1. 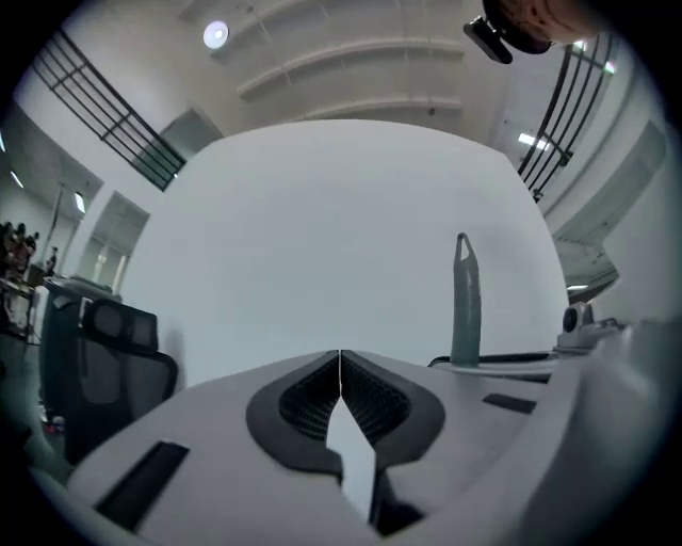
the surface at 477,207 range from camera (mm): 487
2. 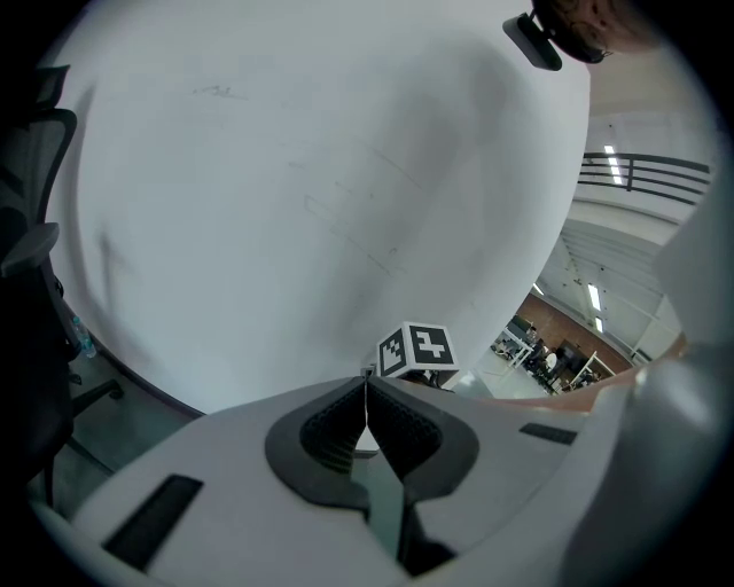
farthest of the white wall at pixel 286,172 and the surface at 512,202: surface at 512,202
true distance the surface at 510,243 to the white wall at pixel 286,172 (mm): 434
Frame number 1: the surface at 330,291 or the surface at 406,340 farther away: surface at 330,291
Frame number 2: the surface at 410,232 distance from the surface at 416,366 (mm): 197
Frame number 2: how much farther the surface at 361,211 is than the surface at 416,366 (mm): 57
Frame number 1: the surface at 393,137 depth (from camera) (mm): 740
